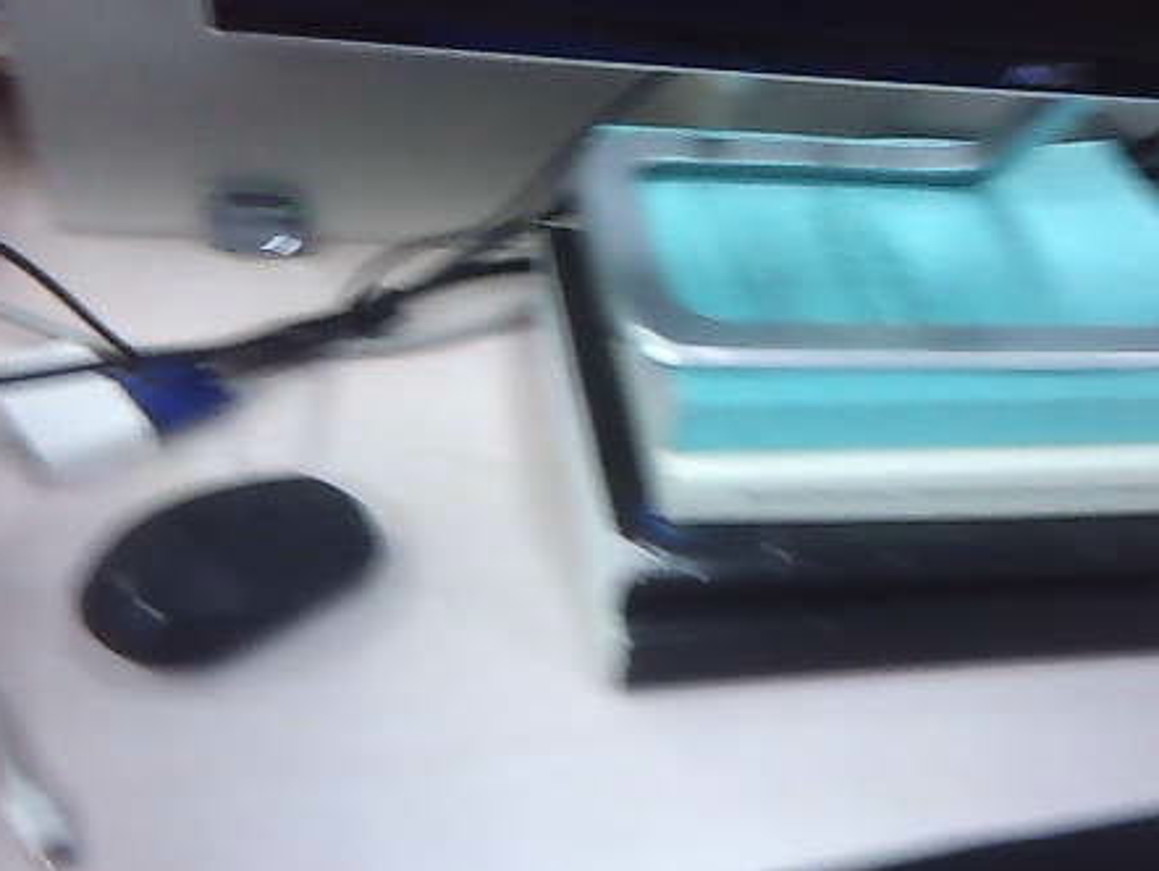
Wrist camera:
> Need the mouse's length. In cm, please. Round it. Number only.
9
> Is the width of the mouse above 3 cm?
yes
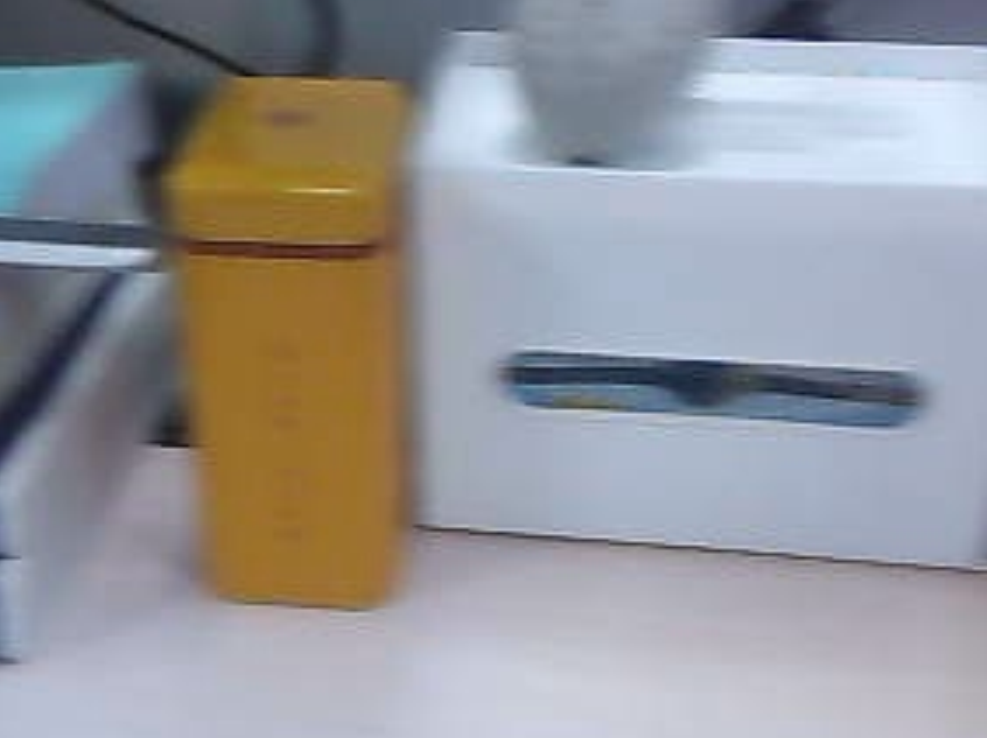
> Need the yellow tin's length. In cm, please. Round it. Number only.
15
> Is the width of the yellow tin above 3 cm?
yes
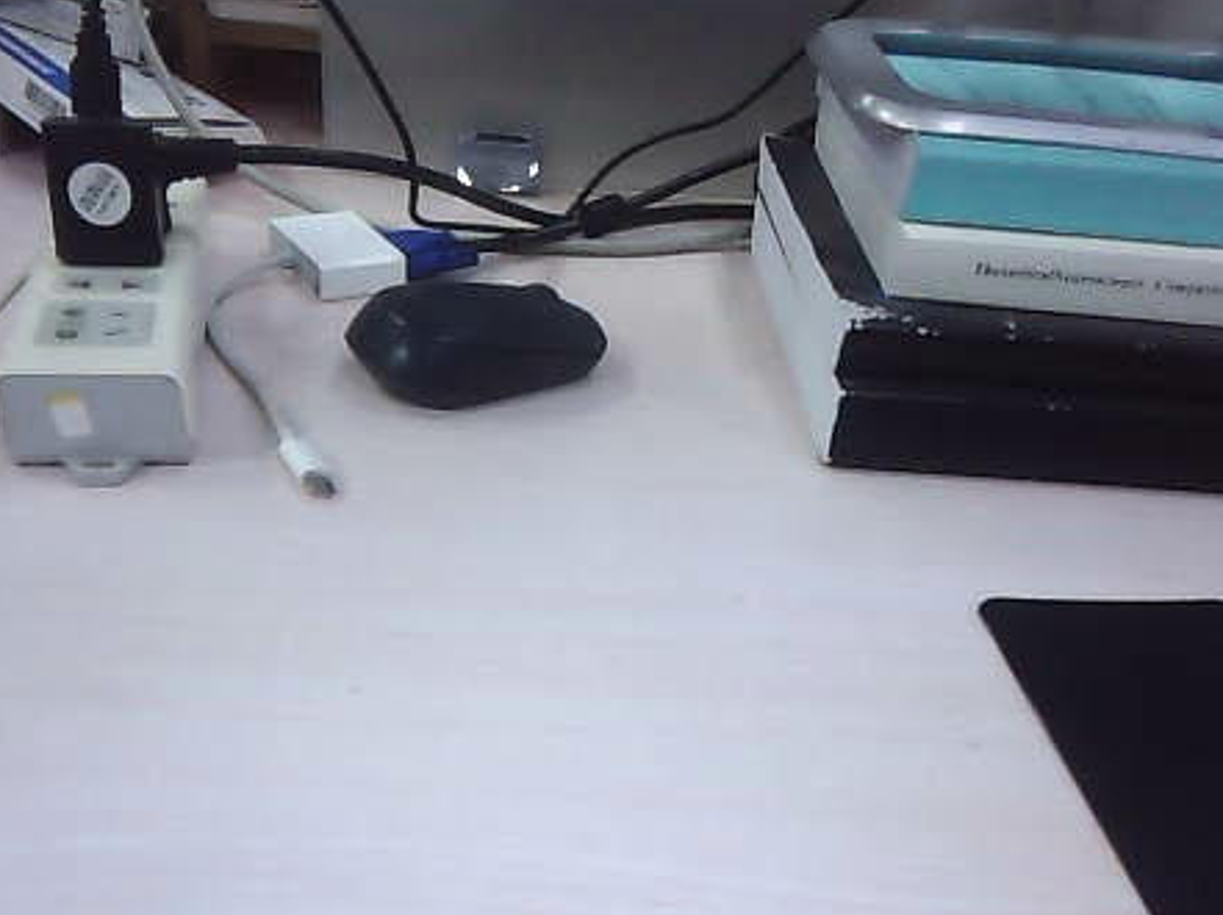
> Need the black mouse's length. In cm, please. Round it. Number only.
10
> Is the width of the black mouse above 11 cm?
no
